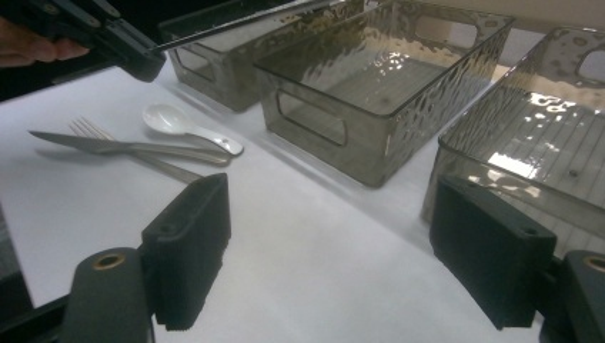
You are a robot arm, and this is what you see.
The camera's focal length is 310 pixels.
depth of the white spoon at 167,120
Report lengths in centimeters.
36.3 cm.
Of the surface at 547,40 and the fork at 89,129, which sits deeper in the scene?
The fork at 89,129.
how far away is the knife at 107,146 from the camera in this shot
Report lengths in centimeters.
33.0 cm.
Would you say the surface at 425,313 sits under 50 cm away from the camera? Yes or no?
Yes.
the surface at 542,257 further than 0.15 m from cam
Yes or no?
No.
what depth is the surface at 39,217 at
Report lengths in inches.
10.7 in.
